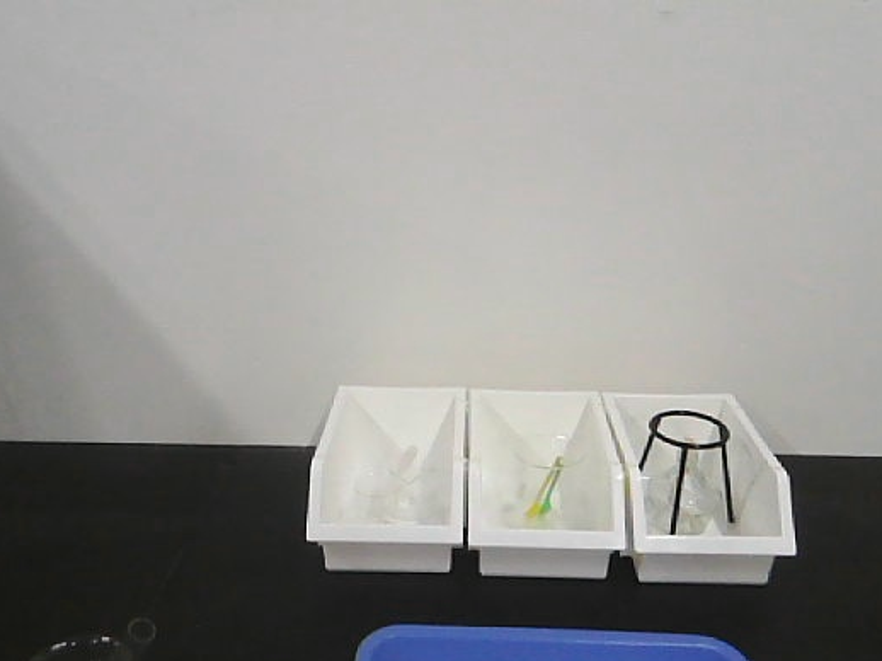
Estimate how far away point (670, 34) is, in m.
0.906
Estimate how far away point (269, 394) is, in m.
1.083
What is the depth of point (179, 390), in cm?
109.2
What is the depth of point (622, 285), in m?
1.013
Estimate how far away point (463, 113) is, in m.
0.940
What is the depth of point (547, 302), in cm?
102.6
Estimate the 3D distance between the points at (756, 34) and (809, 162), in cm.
15.5
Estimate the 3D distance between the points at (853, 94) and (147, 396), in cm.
92.3
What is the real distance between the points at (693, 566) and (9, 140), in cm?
90.0
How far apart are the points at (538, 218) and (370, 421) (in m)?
0.316
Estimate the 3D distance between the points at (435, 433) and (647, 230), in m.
0.350
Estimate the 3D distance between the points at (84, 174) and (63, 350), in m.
0.231
